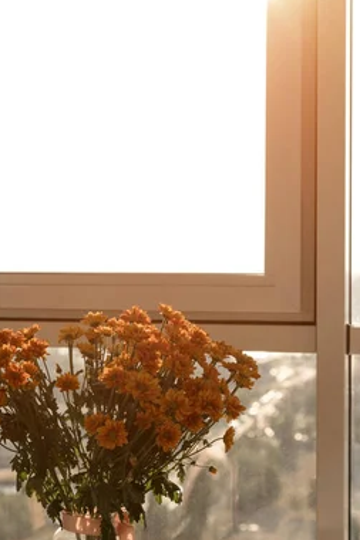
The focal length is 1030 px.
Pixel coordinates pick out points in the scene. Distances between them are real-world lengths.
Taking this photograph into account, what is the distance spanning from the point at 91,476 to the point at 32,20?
917mm

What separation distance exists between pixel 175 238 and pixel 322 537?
565 millimetres

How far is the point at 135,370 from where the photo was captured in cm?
135

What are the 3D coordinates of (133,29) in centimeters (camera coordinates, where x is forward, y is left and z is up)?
(185, 8, 43)

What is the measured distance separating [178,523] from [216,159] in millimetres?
638

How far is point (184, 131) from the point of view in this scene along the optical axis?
1.82 meters

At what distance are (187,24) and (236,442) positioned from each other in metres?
0.74

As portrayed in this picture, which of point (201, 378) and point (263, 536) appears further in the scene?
point (263, 536)

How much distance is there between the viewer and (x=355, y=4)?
175 cm

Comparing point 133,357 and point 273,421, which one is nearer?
point 133,357

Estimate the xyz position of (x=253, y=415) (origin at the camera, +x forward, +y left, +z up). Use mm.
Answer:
(1766, -126, -249)

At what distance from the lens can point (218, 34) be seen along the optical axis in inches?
71.3

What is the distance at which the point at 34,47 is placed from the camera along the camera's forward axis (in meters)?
1.89

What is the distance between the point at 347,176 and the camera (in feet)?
5.64

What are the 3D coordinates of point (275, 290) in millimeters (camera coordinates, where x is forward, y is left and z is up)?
(1751, -161, -35)

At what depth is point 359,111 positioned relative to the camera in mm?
1742

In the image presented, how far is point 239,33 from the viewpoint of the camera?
1.80m

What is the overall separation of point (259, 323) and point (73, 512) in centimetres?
52

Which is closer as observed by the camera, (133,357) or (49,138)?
(133,357)

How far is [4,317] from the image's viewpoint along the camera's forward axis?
186 cm

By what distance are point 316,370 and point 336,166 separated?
13.2 inches
